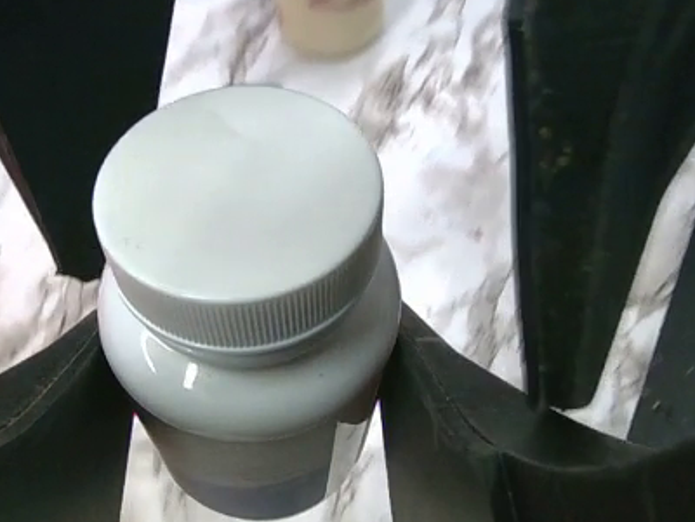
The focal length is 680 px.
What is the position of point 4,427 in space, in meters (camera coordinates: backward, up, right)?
(-0.079, -0.020, -0.041)

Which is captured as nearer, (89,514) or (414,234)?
(89,514)

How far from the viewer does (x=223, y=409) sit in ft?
0.317

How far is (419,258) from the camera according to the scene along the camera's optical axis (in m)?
0.403

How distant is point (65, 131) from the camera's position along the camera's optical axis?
11.4 cm

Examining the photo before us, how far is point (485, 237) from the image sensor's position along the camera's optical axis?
40.8 cm

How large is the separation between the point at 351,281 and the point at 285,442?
3.3 centimetres

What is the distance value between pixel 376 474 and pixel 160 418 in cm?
25.6

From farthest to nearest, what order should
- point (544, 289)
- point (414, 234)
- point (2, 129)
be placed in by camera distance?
point (414, 234), point (2, 129), point (544, 289)

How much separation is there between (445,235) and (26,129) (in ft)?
1.058

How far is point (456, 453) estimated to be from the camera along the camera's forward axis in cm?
7.8

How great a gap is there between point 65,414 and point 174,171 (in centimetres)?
3.8

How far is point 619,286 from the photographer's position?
0.078 metres

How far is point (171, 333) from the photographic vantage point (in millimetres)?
88

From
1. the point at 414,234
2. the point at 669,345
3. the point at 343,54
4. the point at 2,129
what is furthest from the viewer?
the point at 343,54

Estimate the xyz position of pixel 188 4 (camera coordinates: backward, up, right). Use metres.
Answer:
(-0.536, 0.209, -0.129)

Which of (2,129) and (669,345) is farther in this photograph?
(669,345)

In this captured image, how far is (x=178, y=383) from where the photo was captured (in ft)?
0.316

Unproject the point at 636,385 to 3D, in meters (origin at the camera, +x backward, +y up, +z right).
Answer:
(-0.360, -0.063, 0.146)

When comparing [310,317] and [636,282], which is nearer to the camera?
[310,317]

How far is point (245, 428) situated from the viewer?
99 mm

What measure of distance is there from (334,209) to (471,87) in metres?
0.407

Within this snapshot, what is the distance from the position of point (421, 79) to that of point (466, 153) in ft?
0.239
